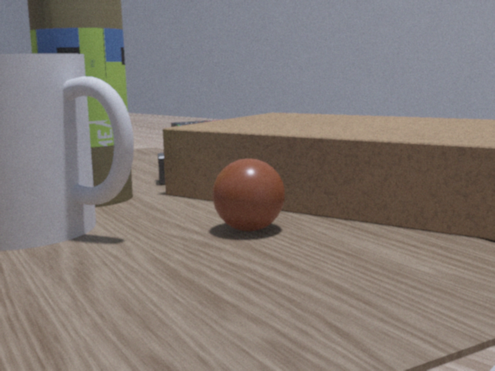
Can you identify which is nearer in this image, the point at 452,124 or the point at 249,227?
the point at 249,227

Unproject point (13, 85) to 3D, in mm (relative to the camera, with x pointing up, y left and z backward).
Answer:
(49, 114, -299)

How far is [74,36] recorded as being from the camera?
1.248 ft

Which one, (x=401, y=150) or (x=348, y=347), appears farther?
(x=401, y=150)

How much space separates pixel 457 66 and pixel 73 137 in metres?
2.823

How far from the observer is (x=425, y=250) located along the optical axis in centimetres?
29.6

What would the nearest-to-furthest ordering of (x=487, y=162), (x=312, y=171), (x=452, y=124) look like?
(x=487, y=162), (x=312, y=171), (x=452, y=124)

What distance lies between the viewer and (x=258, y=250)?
0.303 metres

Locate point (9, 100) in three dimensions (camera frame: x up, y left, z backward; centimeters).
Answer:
(4.2, 11.7, -29.9)

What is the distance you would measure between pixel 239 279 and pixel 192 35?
355.8cm

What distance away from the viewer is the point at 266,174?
0.323m

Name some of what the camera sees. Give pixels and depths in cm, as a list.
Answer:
- mug (53, 149): 31.5 cm

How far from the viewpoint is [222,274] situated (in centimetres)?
26.9

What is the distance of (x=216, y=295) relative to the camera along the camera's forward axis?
0.245m

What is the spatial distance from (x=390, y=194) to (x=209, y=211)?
114 millimetres

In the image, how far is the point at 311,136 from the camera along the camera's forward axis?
36.1 cm

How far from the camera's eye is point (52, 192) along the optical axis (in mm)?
318

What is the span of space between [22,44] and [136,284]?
4.706m
